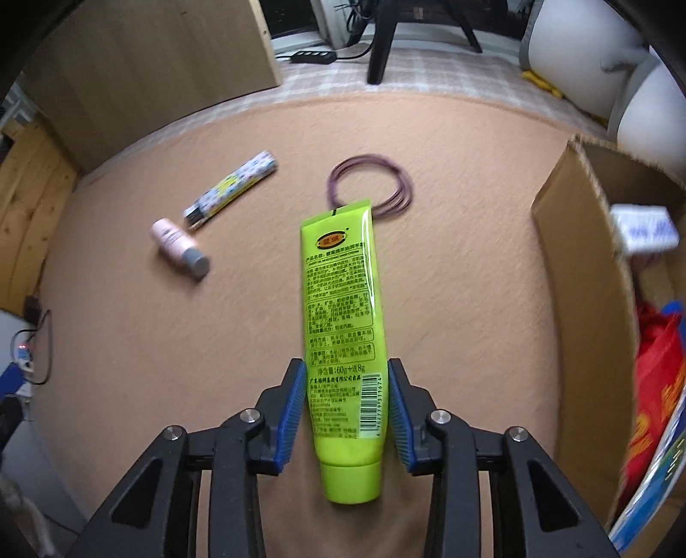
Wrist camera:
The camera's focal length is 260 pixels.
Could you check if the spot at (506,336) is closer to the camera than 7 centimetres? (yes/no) no
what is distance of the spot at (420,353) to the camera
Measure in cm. The spot at (420,353) sits 12.7 centimetres from the camera.
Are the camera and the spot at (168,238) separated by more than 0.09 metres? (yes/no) yes
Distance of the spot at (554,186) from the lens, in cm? Seen from the camera, the spot at (554,186) lies at a depth of 9.7 centimetres.
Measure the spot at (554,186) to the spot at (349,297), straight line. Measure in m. The 3D distance between the spot at (554,186) and the spot at (349,297) comes to 0.126 metres.
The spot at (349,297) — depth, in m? From the viewpoint of this photo, the spot at (349,297) is 0.127 metres away.
